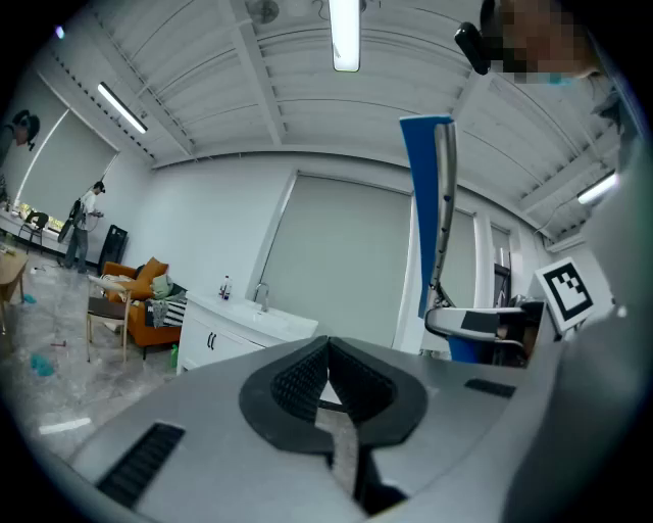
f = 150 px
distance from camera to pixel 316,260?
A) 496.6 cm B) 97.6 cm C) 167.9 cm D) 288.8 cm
C)

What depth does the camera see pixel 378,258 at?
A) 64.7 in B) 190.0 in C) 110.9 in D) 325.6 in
A)

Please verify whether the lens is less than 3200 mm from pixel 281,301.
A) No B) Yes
B)

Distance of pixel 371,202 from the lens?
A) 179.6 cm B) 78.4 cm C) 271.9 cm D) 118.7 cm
A)

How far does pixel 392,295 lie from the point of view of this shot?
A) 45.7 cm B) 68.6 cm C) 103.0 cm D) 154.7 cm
D)

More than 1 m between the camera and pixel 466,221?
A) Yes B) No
A)

